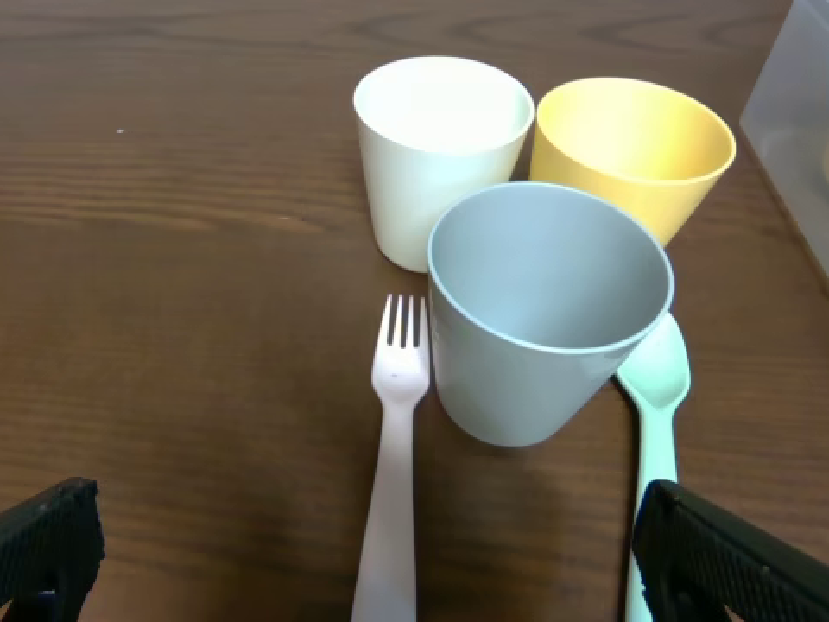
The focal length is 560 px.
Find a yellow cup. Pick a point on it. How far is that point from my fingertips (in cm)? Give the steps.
Where the fingertips would meet: at (354, 510), depth ≈ 9.5 cm
Yellow cup: at (634, 144), depth ≈ 25.7 cm
Ahead = object depth − fingertip depth = 25.7 − 9.5 = 16.2 cm
Right of the fingertips ≈ 12.8 cm
Down from the fingertips ≈ -11.1 cm
Total distance = √(ahead² + right² + down²) = √(16.2² + 12.8² + (-11.1)²) = 23.4 cm
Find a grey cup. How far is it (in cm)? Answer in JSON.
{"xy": [550, 268], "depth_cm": 21.9}
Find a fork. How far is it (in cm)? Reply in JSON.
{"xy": [403, 380], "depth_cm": 24.4}
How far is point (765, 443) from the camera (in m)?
0.228
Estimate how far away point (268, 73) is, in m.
0.423
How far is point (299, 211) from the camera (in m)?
0.322
